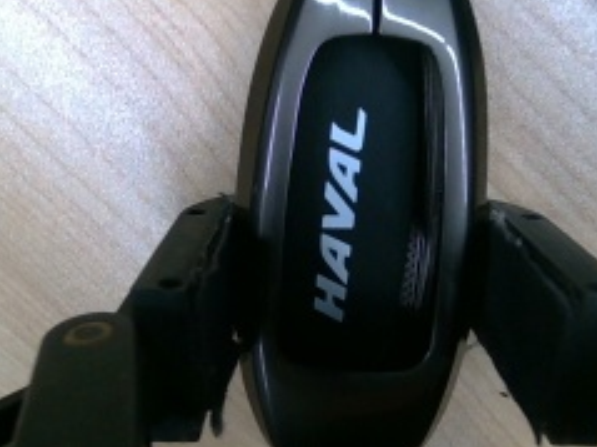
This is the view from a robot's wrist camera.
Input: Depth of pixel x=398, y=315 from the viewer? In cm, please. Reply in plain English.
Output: Relative to the camera, pixel x=398, y=315 sits at a depth of 8.2 centimetres.
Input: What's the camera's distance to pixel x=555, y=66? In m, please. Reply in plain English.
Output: From the lens, pixel x=555, y=66 is about 0.095 metres away.
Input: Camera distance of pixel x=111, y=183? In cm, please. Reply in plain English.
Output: The estimated depth of pixel x=111, y=183 from the camera is 10.3 centimetres.
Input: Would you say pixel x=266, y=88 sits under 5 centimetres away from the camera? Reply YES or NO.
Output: NO.
